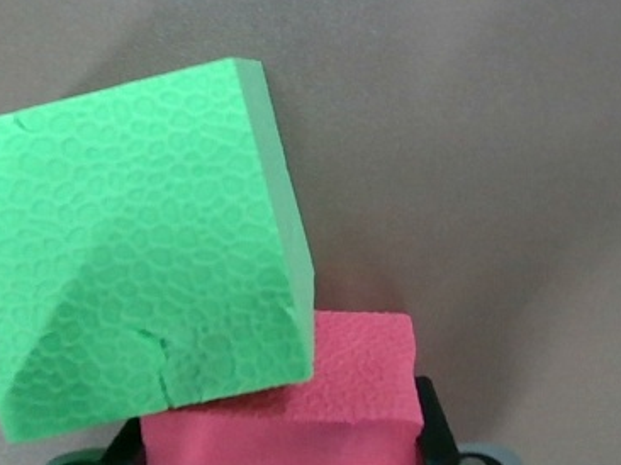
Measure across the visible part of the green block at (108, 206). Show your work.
Real span ≈ 5.7 cm
Edge pixels: (81, 96), (158, 409)
Apparent span = √((158 - 81)² + (409 - 96)²) = 322 px
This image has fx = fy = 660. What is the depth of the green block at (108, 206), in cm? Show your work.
Depth = focal length · real span / apparent span = 660 · 5.7 / 322 = 11.7 cm
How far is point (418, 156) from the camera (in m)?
0.17
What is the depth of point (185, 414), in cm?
12.5
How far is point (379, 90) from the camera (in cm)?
17.2
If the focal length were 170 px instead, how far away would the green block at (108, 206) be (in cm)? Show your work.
Depth = focal length · real span / apparent span = 170 · 5.7 / 322 = 3.0 cm
